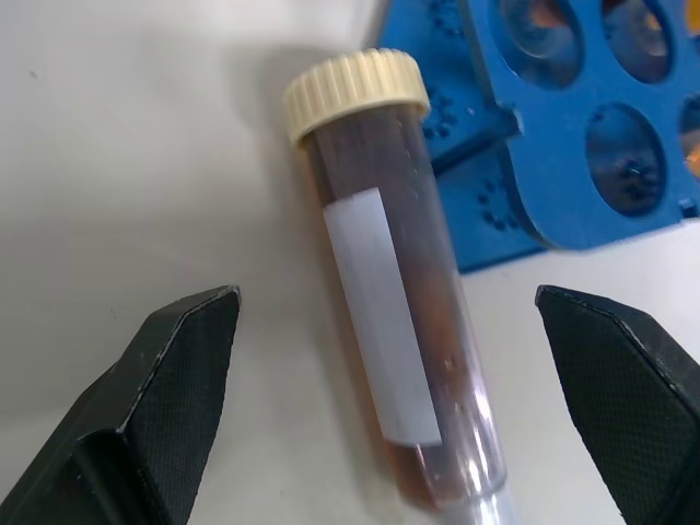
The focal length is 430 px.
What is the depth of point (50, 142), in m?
0.096
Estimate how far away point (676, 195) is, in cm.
11.8
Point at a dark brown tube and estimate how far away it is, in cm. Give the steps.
Position in the image: (385, 316)
Endpoints: (348, 305), (459, 281)
Apparent span = sqrt((459 - 348)**2 + (305 - 281)**2) = 114 px
Real span ~ 2.9 cm
Depth = focal length * real span / apparent span = 430 * 2.9 / 114 = 10.9 cm
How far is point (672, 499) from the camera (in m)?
0.061
